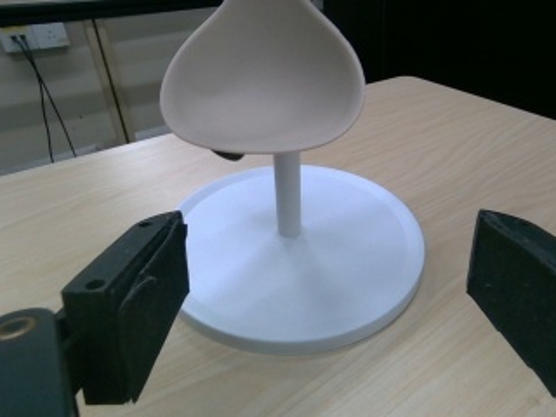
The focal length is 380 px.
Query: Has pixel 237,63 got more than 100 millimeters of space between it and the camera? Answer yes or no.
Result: yes
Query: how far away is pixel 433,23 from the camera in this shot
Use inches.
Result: 50.8 inches
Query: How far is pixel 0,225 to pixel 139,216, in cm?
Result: 12.2 centimeters
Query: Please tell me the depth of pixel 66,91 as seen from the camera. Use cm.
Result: 127.7 centimeters
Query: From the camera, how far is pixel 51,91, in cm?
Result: 125.0 centimeters
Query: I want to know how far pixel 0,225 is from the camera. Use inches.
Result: 13.6 inches
